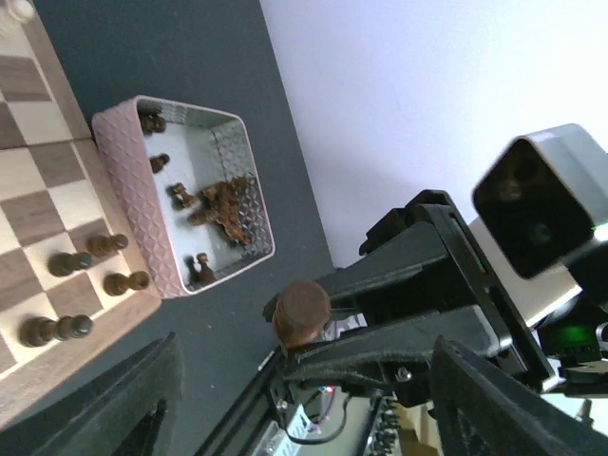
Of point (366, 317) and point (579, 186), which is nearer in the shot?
point (579, 186)

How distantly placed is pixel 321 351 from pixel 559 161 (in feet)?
0.328

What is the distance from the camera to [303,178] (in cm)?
72.7

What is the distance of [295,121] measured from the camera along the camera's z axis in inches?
30.54

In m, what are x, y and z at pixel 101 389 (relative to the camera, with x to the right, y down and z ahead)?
(-0.035, 0.027, 0.064)

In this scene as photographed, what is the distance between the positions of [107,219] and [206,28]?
35.1 centimetres

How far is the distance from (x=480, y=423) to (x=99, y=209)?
0.282 meters

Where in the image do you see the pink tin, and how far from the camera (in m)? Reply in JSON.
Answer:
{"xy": [124, 181], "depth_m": 0.307}

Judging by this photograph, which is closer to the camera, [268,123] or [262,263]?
[262,263]

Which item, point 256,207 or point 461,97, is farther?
point 461,97

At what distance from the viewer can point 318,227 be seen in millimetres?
747

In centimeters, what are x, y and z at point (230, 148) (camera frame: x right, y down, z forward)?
(-9.3, -10.1, 46.0)

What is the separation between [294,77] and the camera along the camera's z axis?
75.3 cm

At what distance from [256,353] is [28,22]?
1.270ft

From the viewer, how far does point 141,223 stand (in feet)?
1.010

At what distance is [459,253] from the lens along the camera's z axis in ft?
0.528

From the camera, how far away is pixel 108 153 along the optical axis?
309mm

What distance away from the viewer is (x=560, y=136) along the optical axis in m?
0.122
